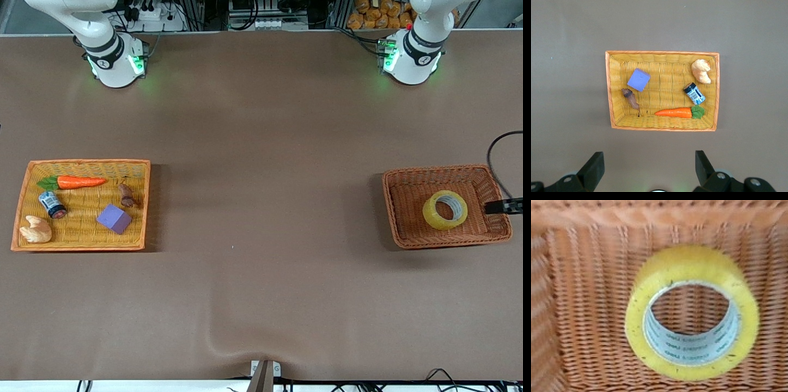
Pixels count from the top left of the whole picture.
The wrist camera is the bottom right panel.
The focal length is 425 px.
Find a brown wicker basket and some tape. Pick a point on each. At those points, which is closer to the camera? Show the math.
Brown wicker basket: at (698, 200), depth ≈ 31.1 cm
Tape: at (690, 273), depth ≈ 34.3 cm
Depths: 31.1 < 34.3
Closer: brown wicker basket
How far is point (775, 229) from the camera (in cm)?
38.0
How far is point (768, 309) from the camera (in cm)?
40.7
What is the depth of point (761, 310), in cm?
40.7
